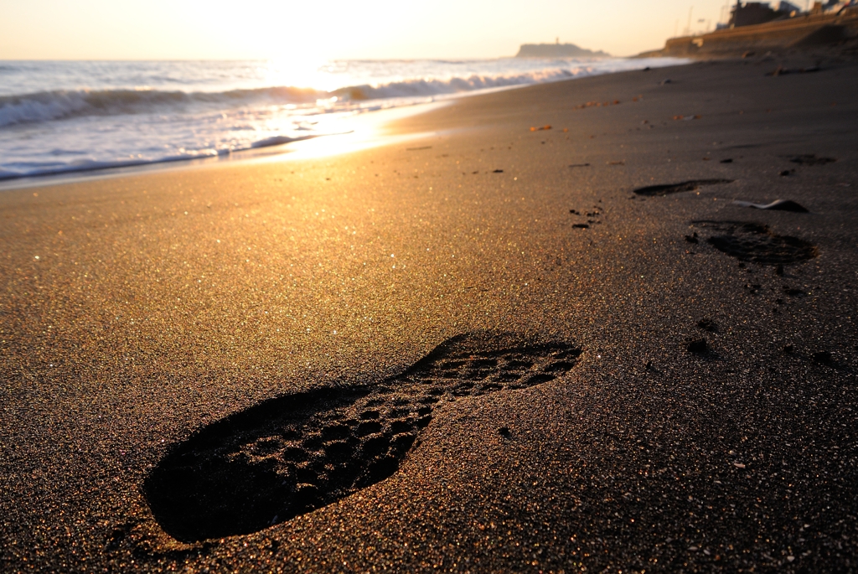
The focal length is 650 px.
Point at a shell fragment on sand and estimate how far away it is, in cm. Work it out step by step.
Location: (775, 206)
Edge pixels: (733, 203), (809, 212)
Apparent size = sqrt((809 - 733)^2 + (212 - 203)^2) = 77 px
Real size ≈ 11.0 cm
Distance = focal length * real size / apparent size = 650 * 11.0 / 77 = 92.9 cm
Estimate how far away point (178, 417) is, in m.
0.572
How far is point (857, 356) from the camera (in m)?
0.596
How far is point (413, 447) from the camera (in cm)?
53.6
